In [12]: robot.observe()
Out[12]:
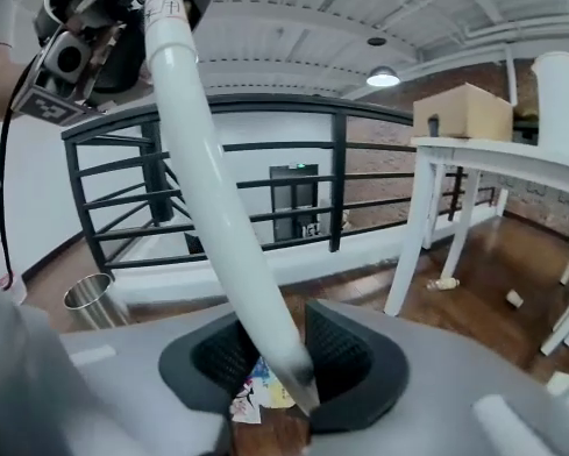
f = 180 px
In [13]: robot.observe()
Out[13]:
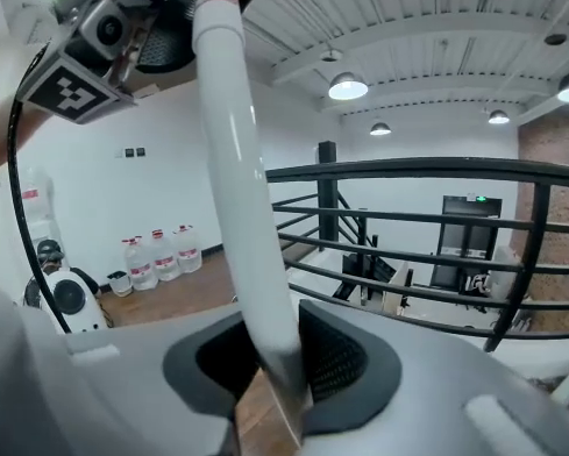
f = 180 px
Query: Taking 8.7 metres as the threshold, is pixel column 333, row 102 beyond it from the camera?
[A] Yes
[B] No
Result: [B]
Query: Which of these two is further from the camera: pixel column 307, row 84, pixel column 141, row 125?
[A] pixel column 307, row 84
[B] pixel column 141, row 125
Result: [A]
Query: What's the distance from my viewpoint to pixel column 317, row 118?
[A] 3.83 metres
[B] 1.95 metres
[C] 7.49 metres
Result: [A]
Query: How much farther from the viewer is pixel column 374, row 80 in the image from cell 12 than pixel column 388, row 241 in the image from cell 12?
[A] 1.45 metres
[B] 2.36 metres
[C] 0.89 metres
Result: [C]
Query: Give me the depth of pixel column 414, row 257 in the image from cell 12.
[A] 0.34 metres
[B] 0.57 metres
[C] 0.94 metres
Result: [B]
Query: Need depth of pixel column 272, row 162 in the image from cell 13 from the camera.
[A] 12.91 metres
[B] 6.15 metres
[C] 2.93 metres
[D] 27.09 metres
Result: [C]
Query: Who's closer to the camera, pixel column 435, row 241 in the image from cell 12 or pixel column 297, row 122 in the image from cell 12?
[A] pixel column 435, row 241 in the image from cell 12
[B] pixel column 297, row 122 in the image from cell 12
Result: [A]
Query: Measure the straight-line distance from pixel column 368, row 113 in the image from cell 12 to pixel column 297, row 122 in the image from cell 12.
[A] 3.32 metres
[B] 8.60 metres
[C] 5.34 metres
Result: [C]
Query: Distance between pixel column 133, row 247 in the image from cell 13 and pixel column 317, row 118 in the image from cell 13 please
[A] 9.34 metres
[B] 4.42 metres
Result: [B]
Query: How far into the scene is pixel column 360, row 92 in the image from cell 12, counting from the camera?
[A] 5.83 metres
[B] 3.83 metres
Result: [B]
